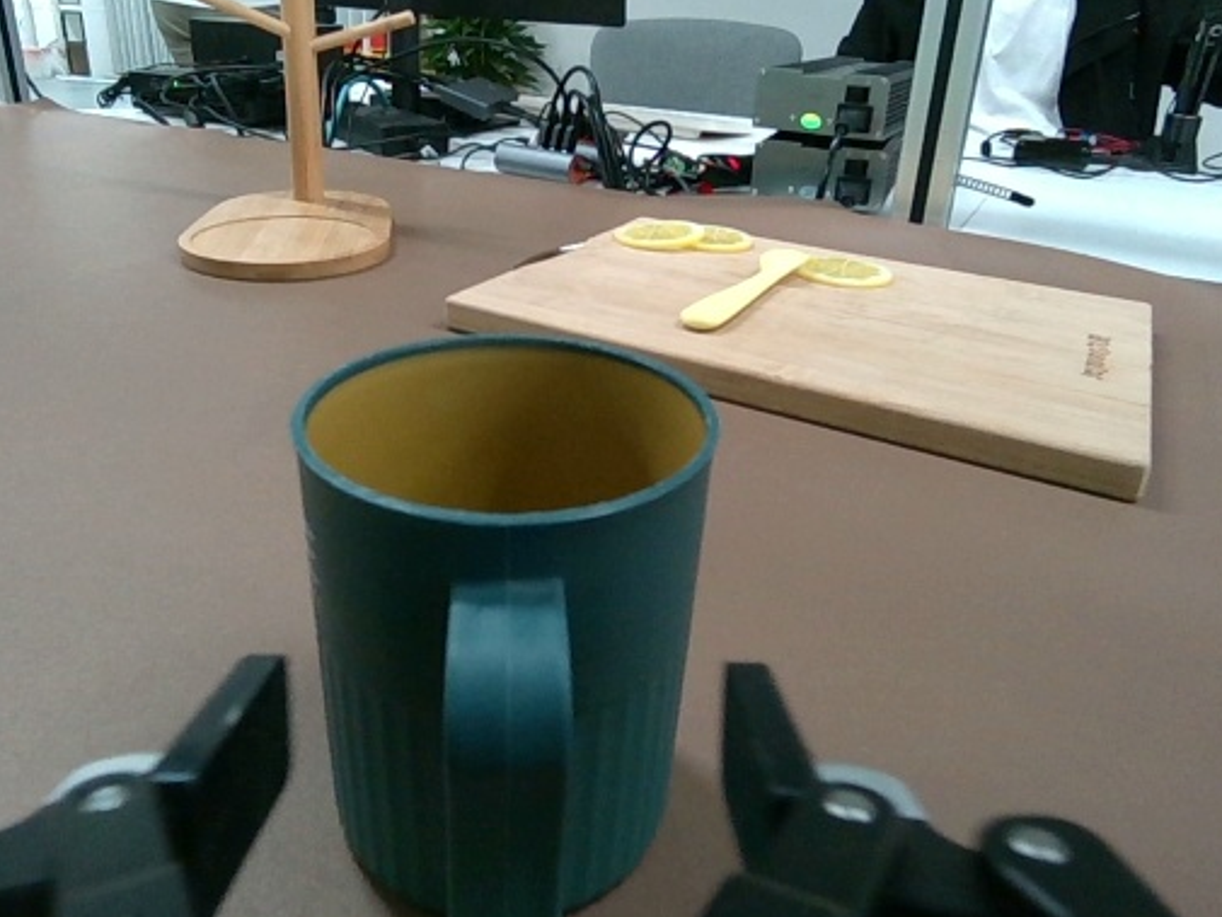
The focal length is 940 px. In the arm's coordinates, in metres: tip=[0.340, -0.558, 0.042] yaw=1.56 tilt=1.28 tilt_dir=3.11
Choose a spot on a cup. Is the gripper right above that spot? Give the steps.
Cup: pixel (504, 485)
Going straight down, the gripper lands at: (505, 727)
Error right in the picture ~ -0.004 m
Error up in the picture ~ 0.073 m
Picture right, in the arm's axes = (cos(yaw), sin(yaw)) = (cos(1.56), sin(1.56)) = (0.011, 1.000)
Picture up, in the arm's axes = (-sin(yaw), cos(yaw)) = (-1.000, 0.011)
Move = error right * picture right + error up * picture up = -0.004 * (0.011, 1.000) + 0.073 * (-1.000, 0.011) = (-0.073, -0.003) m
Target = tip + move = (0.340, -0.558) + (-0.073, -0.003) = (0.267, -0.561) m
Distance to move = sqrt((-0.073)**2 + (-0.003)**2) = 0.073 m
Lined up (within 0.02 m)? 0.073 >= 0.02, so no
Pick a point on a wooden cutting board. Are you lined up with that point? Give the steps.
Wooden cutting board: pixel (1017, 376)
Going straight down, the gripper lands at: (505, 727)
Error right in the picture ~ 0.220 m
Error up in the picture ~ 0.262 m
Picture right, in the arm's axes = (cos(yaw), sin(yaw)) = (cos(1.56), sin(1.56)) = (0.011, 1.000)
Picture up, in the arm's axes = (-sin(yaw), cos(yaw)) = (-1.000, 0.011)
Move = error right * picture right + error up * picture up = 0.220 * (0.011, 1.000) + 0.262 * (-1.000, 0.011) = (-0.260, 0.223) m
Target = tip + move = (0.340, -0.558) + (-0.260, 0.223) = (0.080, -0.335) m
Distance to move = sqrt((-0.260)**2 + 0.223**2) = 0.343 m
Lined up (within 0.02 m)? 0.343 >= 0.02, so no
